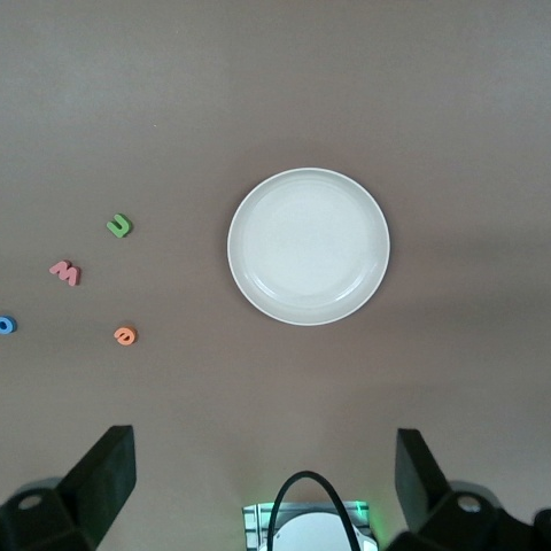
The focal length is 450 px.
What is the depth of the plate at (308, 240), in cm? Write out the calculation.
Real size ≈ 19.8 cm
Edge pixels: (252, 302), (364, 190)
Size in pixels = √((364 - 252)² + (302 - 190)²) = 158 px
Depth = focal length · real size / size in pixels = 450 · 19.8 / 158 = 56.4 cm
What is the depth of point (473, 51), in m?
0.502
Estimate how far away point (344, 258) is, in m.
0.567
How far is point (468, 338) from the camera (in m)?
0.605
